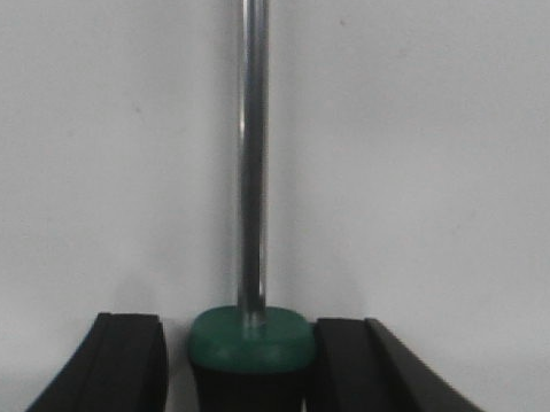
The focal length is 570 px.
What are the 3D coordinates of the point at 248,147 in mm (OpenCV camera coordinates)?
(-5, -11, 109)

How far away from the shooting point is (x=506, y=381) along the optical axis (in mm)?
137

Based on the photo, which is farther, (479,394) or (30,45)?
(479,394)

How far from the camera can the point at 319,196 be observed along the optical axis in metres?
0.125

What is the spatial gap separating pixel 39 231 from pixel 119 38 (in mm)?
44

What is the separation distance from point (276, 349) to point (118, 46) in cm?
6.9

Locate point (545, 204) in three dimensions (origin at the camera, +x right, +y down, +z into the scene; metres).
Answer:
(0.060, 0.000, 0.131)

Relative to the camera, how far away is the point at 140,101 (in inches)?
4.66

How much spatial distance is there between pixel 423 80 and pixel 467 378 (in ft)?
0.226

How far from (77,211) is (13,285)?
22 mm

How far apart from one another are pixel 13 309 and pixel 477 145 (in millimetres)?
108

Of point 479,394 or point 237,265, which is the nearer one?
point 237,265

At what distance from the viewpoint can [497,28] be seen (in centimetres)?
12.4

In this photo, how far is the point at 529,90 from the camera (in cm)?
12.7

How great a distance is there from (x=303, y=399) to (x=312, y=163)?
0.049 meters

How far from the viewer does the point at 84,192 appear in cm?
12.0

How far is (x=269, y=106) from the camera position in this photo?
12.1 centimetres

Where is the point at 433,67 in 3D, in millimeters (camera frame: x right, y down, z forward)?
(33, -30, 124)

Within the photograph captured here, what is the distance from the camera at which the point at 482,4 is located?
12.3 centimetres

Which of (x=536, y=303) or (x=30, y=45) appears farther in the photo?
(x=536, y=303)

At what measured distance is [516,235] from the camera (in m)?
0.131
